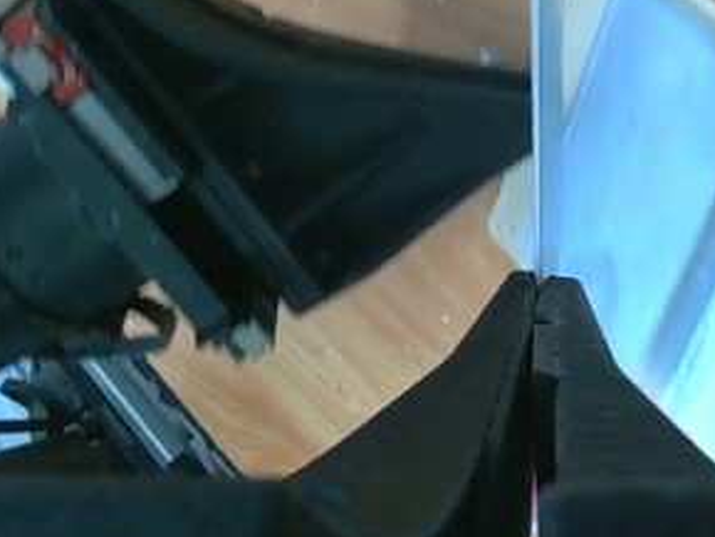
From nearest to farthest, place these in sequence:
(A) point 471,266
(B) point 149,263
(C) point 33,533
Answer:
1. (C) point 33,533
2. (B) point 149,263
3. (A) point 471,266

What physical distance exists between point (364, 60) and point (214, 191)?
4.9 cm

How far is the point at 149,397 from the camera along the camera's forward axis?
553mm

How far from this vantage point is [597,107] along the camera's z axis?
264mm

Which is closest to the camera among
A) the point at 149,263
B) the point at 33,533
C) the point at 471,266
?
the point at 33,533

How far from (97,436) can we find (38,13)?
37.5cm

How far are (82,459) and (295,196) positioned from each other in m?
0.33

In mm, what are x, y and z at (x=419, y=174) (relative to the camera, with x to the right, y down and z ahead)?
(17, -25, 282)

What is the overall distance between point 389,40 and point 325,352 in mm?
126

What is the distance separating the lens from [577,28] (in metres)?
0.27

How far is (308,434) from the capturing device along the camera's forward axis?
17.20 inches

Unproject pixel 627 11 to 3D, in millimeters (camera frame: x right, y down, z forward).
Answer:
(66, -63, 251)

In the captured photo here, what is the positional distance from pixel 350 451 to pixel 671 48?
183 mm

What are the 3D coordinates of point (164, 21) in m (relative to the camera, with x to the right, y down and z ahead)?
(-0.042, -0.056, 0.250)

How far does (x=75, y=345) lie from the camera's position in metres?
0.30

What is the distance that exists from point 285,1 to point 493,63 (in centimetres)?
11.7

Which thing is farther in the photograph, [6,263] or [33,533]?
[6,263]

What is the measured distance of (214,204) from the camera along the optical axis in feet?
0.89

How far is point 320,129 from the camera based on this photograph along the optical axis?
272 millimetres

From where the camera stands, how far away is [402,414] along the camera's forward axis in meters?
0.10

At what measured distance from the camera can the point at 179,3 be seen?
260 mm

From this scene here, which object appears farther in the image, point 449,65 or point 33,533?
point 449,65
